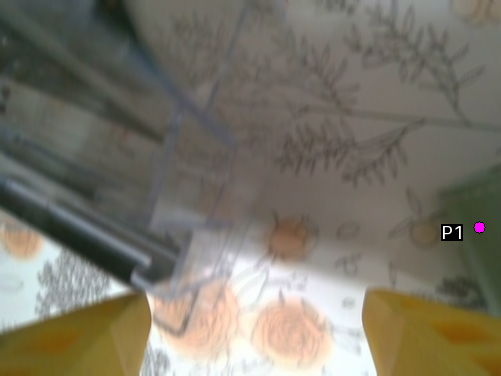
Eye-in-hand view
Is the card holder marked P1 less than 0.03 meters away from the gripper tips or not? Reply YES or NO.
NO
